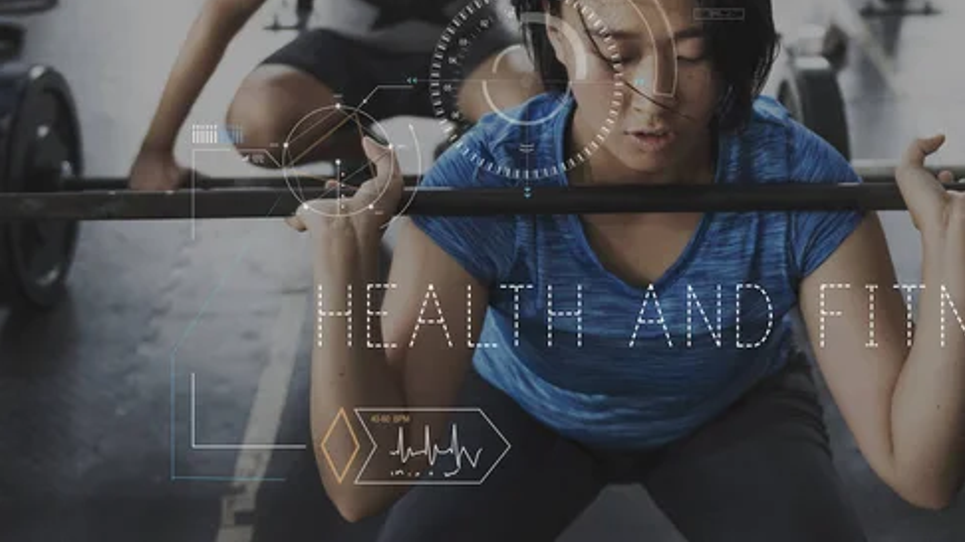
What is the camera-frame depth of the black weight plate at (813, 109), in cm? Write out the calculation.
Opposite edges: (790, 56), (848, 160)
Real size across the line of sight ~ 14.6 cm
Size in pixels = sqrt((848 - 790)**2 + (160 - 56)**2) = 119 px
Focal length ~ 1700 px
Depth = focal length * real size / size in pixels = 1700 * 14.6 / 119 = 208.6 cm
